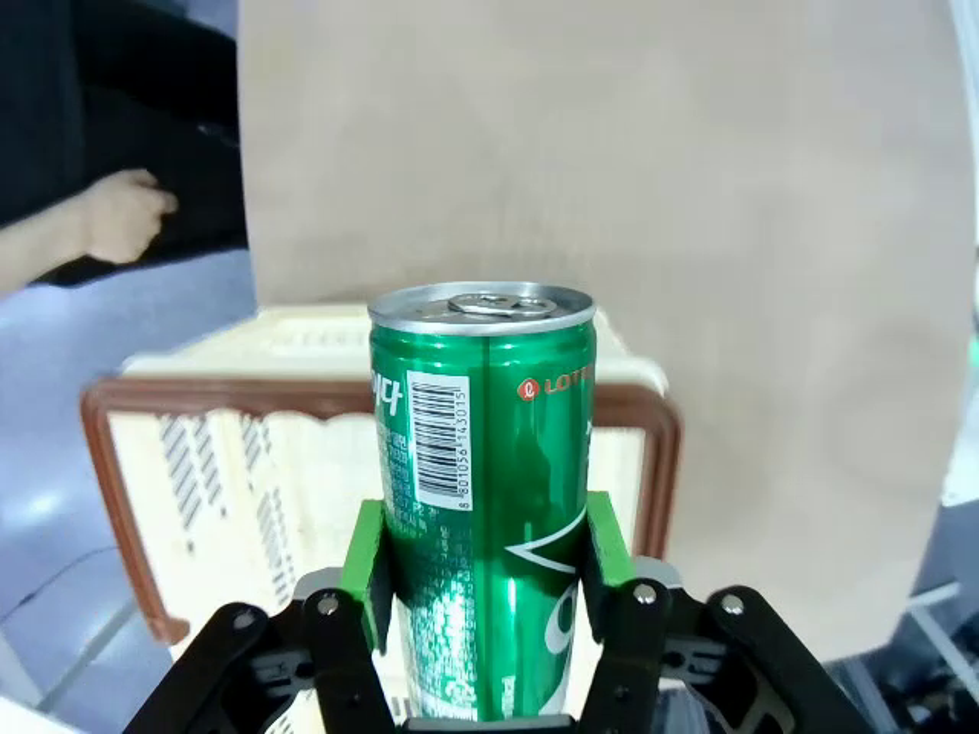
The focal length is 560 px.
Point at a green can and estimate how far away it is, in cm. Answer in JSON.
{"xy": [484, 444], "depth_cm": 10.9}
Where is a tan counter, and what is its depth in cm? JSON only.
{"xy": [614, 182], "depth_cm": 34.9}
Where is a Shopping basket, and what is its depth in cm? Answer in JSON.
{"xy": [123, 459], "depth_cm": 21.8}
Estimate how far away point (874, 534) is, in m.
0.41
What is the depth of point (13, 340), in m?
1.39
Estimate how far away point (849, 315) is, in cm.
35.9
